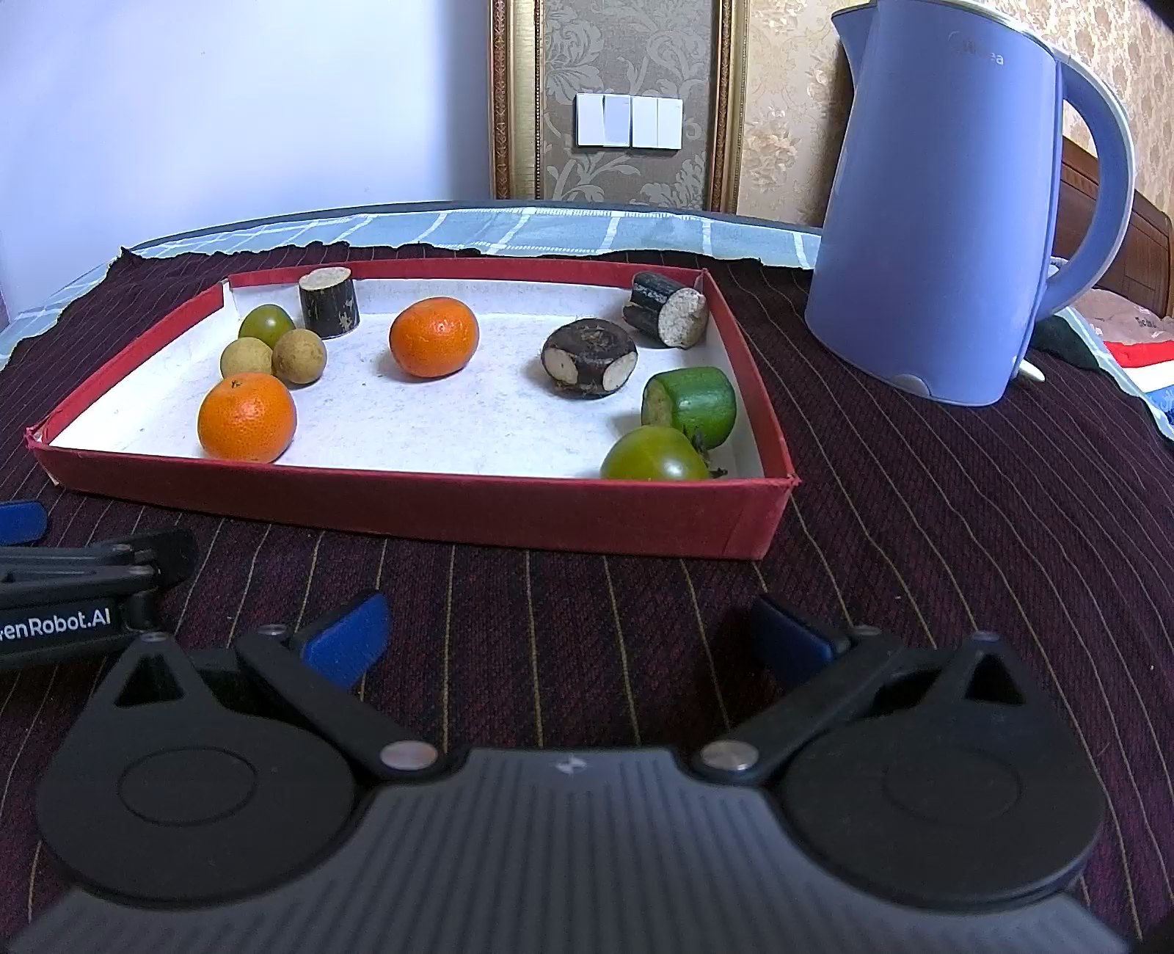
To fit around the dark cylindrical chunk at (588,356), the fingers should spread 3.9 cm.
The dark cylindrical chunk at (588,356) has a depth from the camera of 22.5 cm.
